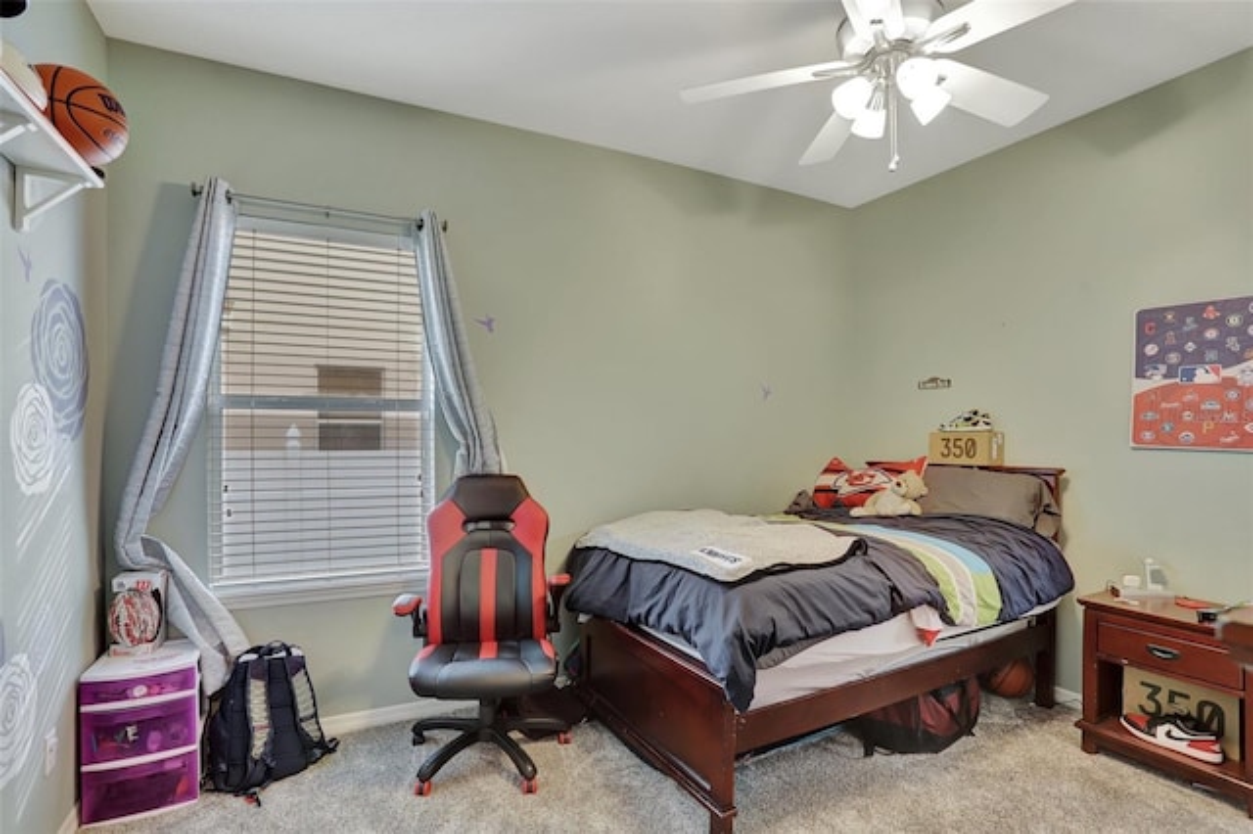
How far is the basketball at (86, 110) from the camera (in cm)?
164.0
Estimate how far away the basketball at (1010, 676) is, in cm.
297.5
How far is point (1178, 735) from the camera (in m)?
2.324
